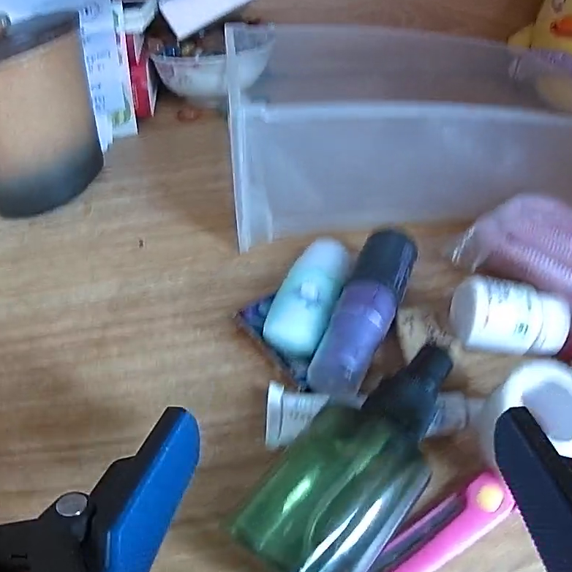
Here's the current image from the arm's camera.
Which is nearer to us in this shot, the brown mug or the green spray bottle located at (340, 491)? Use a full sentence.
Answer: Between the brown mug and the green spray bottle located at (340, 491), the one that comes first in depth is the green spray bottle.
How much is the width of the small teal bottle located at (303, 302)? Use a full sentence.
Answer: For the small teal bottle located at (303, 302), the width is 0.9 inches.
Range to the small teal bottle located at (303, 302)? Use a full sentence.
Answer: The small teal bottle located at (303, 302) appears at a camera distance of 6.8 inches.
